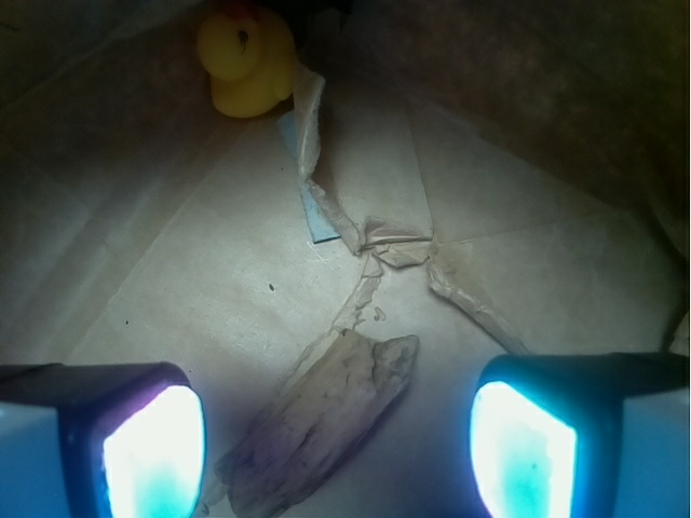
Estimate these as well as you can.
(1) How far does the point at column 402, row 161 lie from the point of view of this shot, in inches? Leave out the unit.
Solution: 4.6
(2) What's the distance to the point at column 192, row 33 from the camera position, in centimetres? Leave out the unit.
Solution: 9.6
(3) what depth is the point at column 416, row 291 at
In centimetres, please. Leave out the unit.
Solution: 10.8
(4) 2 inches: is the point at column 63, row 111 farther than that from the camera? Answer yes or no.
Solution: Yes
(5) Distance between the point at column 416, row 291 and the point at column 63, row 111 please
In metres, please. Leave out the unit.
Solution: 0.117
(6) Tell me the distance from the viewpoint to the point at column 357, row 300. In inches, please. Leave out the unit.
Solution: 4.3
